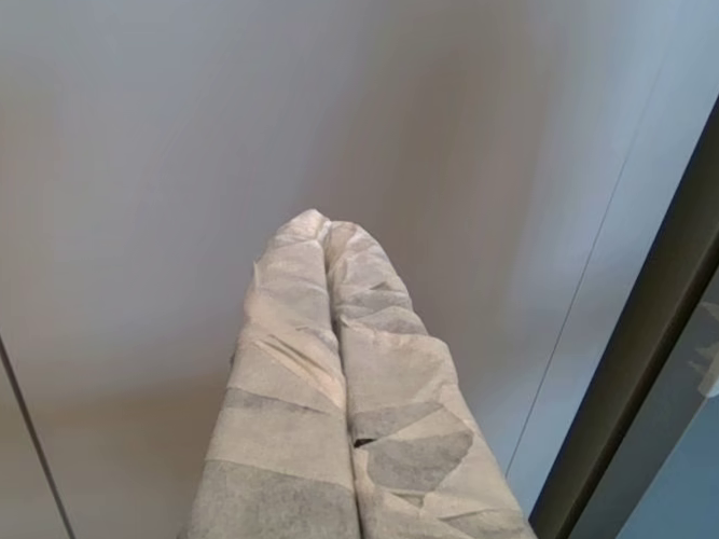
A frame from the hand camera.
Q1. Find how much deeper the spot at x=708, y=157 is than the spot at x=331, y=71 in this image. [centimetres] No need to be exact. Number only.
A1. 23

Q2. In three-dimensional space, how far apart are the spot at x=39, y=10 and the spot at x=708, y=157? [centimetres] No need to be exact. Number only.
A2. 51

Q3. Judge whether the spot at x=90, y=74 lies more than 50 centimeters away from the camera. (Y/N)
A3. N

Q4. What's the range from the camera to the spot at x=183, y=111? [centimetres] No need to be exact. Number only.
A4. 35

